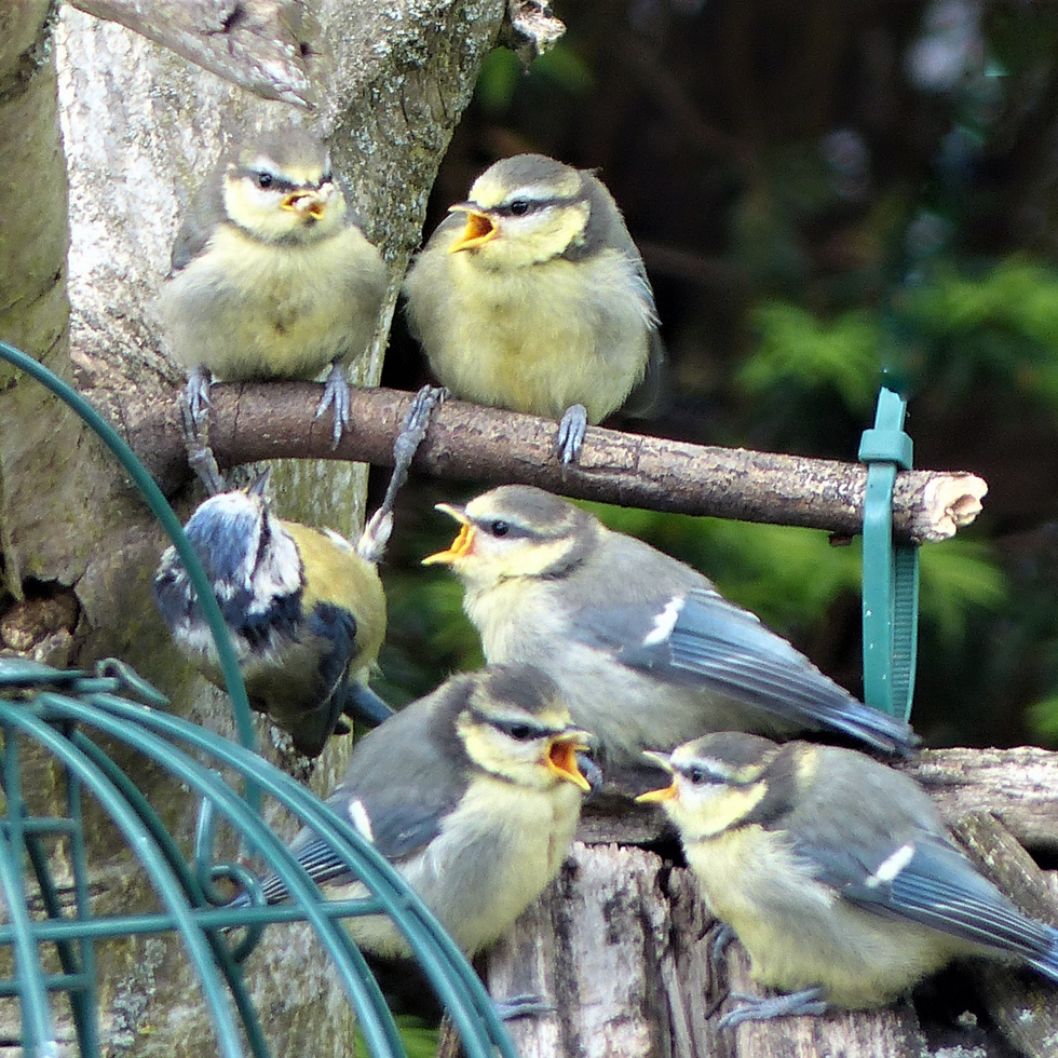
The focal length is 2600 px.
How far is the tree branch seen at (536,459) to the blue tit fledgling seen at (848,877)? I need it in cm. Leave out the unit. 13.5
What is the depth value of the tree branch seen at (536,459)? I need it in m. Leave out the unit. 0.568
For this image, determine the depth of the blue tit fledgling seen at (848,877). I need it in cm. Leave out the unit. 48.1
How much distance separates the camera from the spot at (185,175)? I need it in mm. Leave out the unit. 610
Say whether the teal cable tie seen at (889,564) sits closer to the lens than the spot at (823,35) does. yes
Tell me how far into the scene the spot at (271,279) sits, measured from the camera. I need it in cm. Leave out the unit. 58.1
